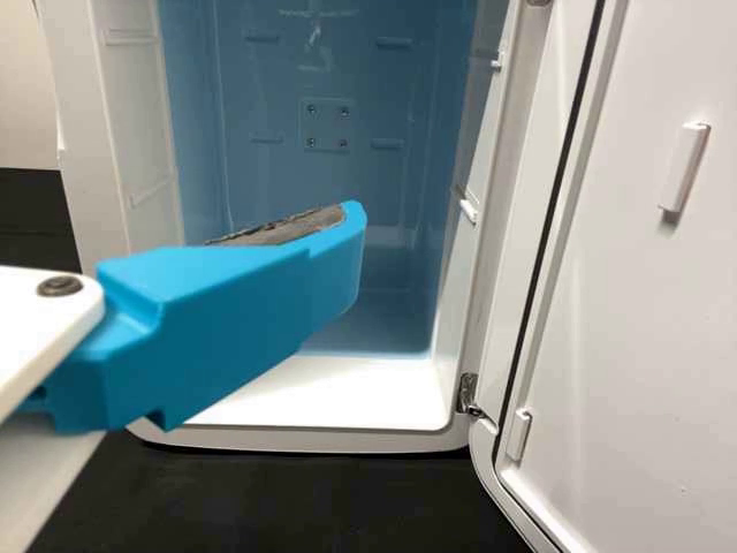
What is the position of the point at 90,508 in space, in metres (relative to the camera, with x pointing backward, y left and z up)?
(-0.328, 0.180, -0.151)

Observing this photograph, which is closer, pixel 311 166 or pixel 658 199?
pixel 658 199

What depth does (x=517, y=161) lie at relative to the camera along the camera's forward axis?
0.284m

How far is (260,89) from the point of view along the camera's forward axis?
0.404m

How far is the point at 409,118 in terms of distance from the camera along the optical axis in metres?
0.420

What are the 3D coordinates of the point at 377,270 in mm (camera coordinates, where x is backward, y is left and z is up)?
(-480, -8, 5)

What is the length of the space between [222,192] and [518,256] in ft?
0.828

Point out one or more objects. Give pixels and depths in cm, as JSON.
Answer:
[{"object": "white incubator", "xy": [116, 173], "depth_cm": 27.4}]

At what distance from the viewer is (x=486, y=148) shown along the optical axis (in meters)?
0.296

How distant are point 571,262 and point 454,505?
183 millimetres

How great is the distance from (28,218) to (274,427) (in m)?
0.728

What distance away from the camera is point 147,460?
36.7 centimetres

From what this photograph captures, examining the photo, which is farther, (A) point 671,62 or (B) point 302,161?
(B) point 302,161

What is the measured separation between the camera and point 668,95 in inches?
8.10

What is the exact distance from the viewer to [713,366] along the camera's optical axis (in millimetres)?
200

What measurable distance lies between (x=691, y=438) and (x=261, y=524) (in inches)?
9.69

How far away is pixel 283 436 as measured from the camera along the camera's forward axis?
0.367 m

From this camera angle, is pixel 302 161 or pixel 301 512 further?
pixel 302 161
